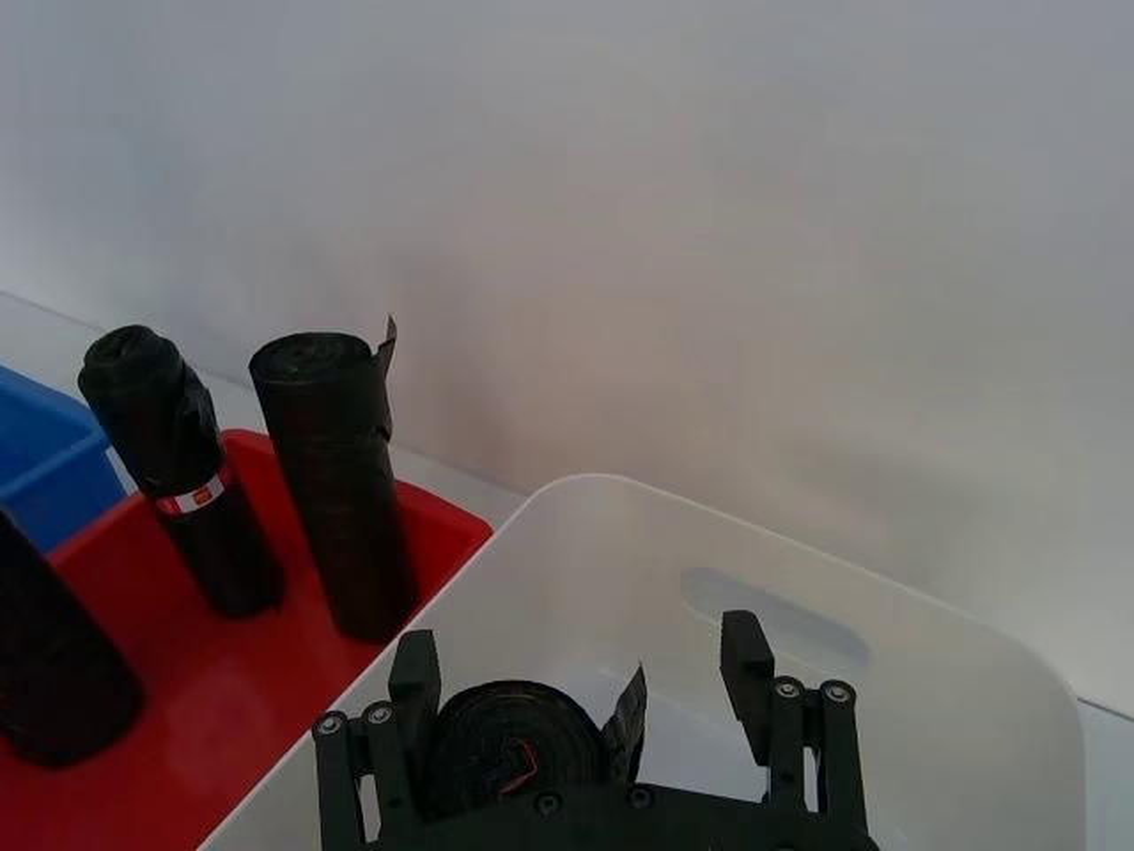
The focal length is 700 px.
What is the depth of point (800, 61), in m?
0.233
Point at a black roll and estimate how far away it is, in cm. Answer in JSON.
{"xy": [147, 398], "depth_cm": 27.8}
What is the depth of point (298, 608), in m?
0.374
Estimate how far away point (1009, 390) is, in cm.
26.6
